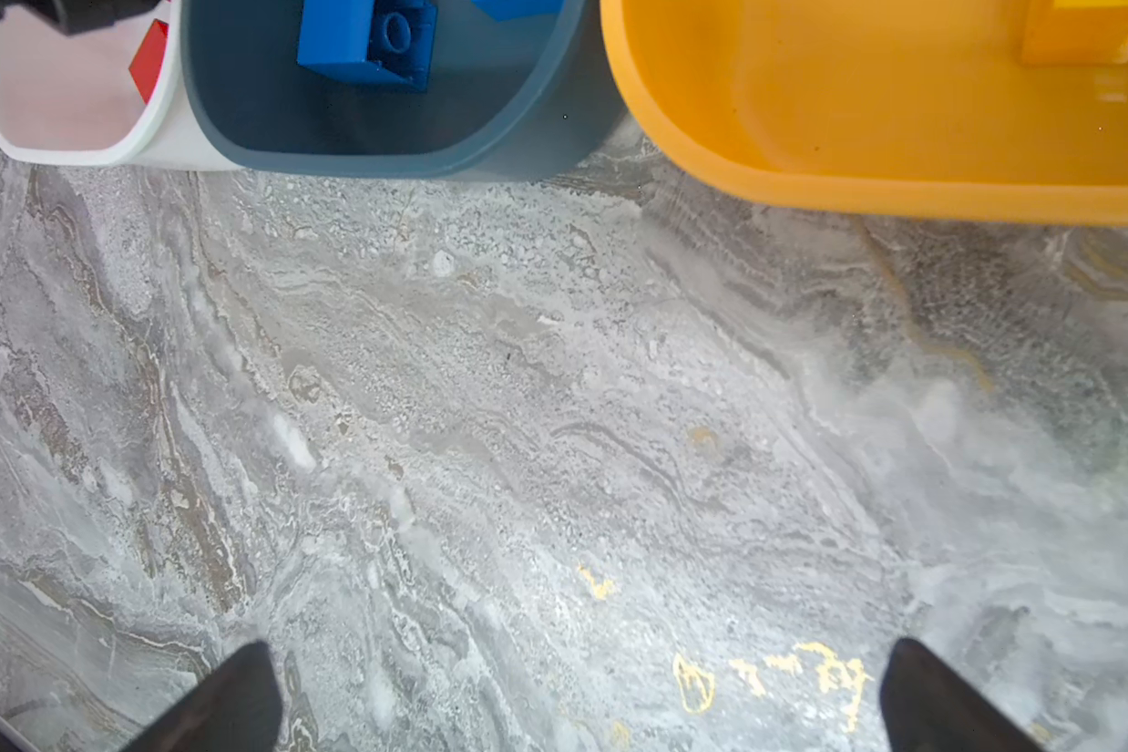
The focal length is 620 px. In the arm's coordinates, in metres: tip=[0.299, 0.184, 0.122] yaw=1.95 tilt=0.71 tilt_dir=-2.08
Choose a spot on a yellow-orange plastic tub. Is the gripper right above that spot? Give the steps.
Yellow-orange plastic tub: at (815, 25)
Going straight down, the gripper lands at: (736, 517)
Offset right in the picture ~ 0.027 m
Offset up in the picture ~ 0.136 m
Picture right, in the arm's axes = (cos(yaw), sin(yaw)) = (cos(1.95), sin(1.95)) = (-0.370, 0.929)
Picture up, in the arm's axes = (-sin(yaw), cos(yaw)) = (-0.929, -0.370)
Move = offset right * picture right + offset up * picture up = 0.027 * (-0.370, 0.929) + 0.136 * (-0.929, -0.370) = (-0.136, -0.025) m
New position = tip + move = (0.299, 0.184) + (-0.136, -0.025) = (0.163, 0.159) m
Length of the move = sqrt((-0.136)**2 + (-0.025)**2) = 0.138 m
Lined up (within 0.02 m)? 0.138 >= 0.02, so no
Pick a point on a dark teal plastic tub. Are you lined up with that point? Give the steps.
Dark teal plastic tub: at (517, 108)
Going straight down, the gripper lands at: (736, 517)
Offset right in the picture ~ -0.035 m
Offset up in the picture ~ 0.103 m
Picture right, in the arm's axes = (cos(yaw), sin(yaw)) = (cos(1.95), sin(1.95)) = (-0.370, 0.929)
Picture up, in the arm's axes = (-sin(yaw), cos(yaw)) = (-0.929, -0.370)
Move = offset right * picture right + offset up * picture up = -0.035 * (-0.370, 0.929) + 0.103 * (-0.929, -0.370) = (-0.083, -0.071) m
New position = tip + move = (0.299, 0.184) + (-0.083, -0.071) = (0.216, 0.113) m
Length of the move = sqrt((-0.083)**2 + (-0.071)**2) = 0.109 m
Lined up (within 0.02 m)? 0.109 >= 0.02, so no
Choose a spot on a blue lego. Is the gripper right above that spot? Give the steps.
Blue lego: at (365, 40)
Going straight down, the gripper lands at: (736, 517)
Offset right in the picture ~ -0.120 m
Offset up in the picture ~ 0.153 m
Picture right, in the arm's axes = (cos(yaw), sin(yaw)) = (cos(1.95), sin(1.95)) = (-0.370, 0.929)
Picture up, in the arm's axes = (-sin(yaw), cos(yaw)) = (-0.929, -0.370)
Move = offset right * picture right + offset up * picture up = -0.120 * (-0.370, 0.929) + 0.153 * (-0.929, -0.370) = (-0.098, -0.168) m
New position = tip + move = (0.299, 0.184) + (-0.098, -0.168) = (0.201, 0.016) m
Length of the move = sqrt((-0.098)**2 + (-0.168)**2) = 0.194 m
Lined up (within 0.02 m)? 0.194 >= 0.02, so no
